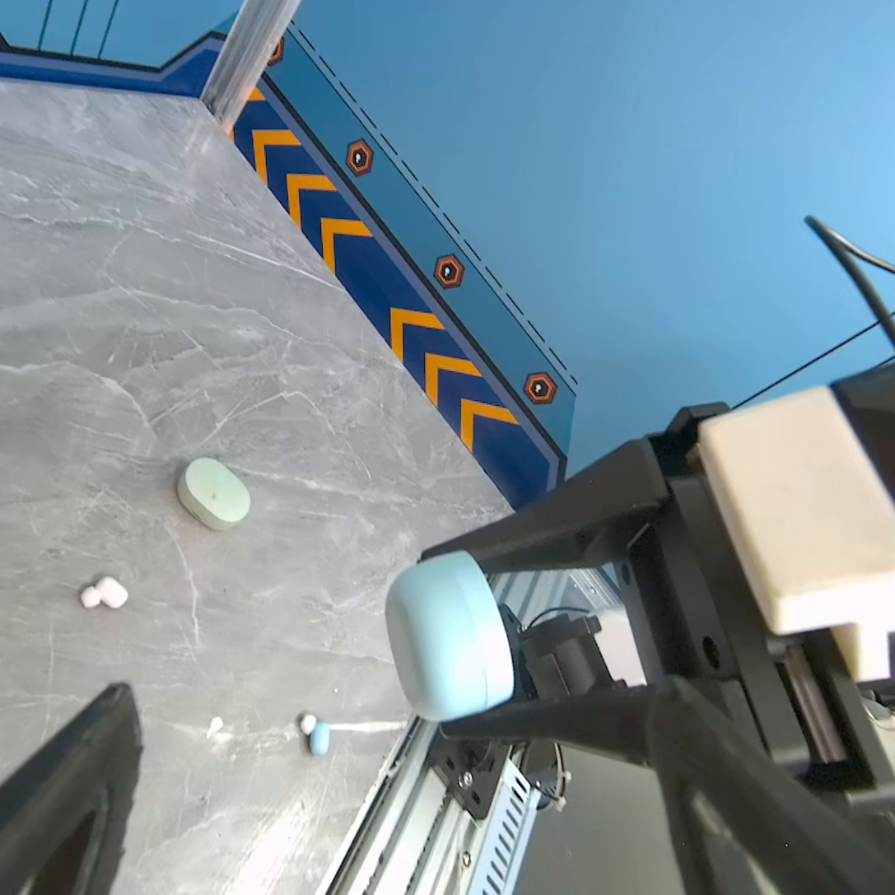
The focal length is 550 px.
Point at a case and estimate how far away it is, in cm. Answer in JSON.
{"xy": [446, 640], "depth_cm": 14.6}
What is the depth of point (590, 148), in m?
0.65
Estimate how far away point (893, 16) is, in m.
0.51
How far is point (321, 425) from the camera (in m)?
0.60
